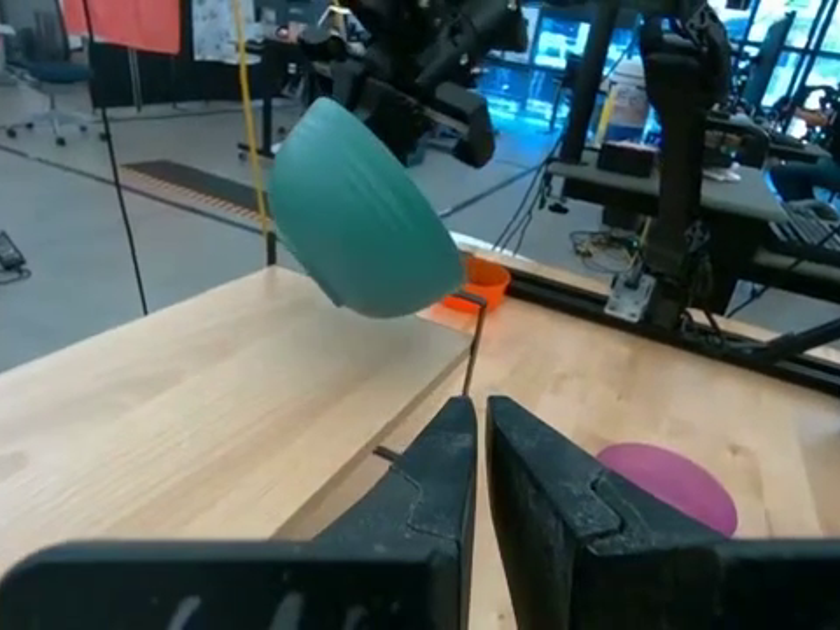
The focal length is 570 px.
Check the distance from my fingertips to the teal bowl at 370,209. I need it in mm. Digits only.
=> 209
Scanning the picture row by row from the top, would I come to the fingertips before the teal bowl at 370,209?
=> no
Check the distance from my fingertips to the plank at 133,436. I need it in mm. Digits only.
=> 243
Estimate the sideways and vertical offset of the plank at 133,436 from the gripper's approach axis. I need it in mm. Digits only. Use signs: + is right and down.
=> (-164, 97)
